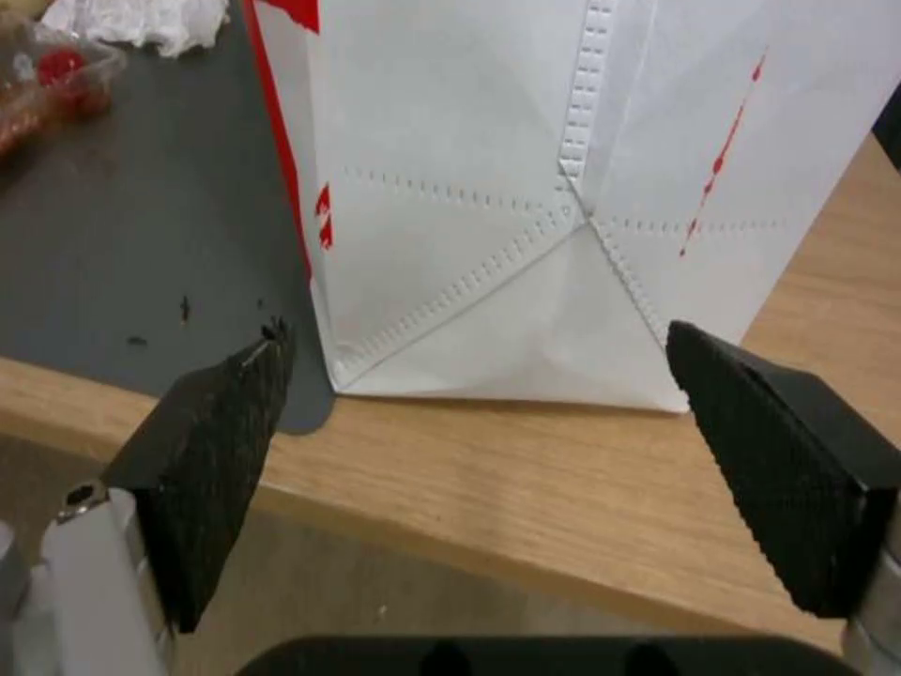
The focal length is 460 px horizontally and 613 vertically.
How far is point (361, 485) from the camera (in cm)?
21.5
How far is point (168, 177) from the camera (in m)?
0.32
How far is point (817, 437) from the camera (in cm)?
7.9
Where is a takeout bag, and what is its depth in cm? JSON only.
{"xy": [526, 189], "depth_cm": 17.0}
